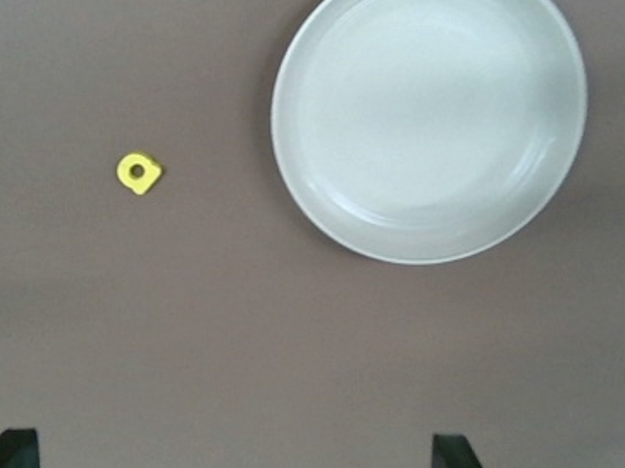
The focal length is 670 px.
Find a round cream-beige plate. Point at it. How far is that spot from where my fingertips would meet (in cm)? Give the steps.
Where the fingertips would meet: at (241, 448), depth ≈ 16.4 cm
Round cream-beige plate: at (331, 12), depth ≈ 40.7 cm
Ahead = object depth − fingertip depth = 40.7 − 16.4 = 24.3 cm
Right of the fingertips ≈ 3.9 cm
Down from the fingertips ≈ -17.8 cm
Distance = √(ahead² + right² + down²) = √(24.3² + 3.9² + (-17.8)²) = 30.4 cm
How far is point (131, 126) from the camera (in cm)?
44.5
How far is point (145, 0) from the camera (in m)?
0.418
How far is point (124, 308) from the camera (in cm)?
48.9
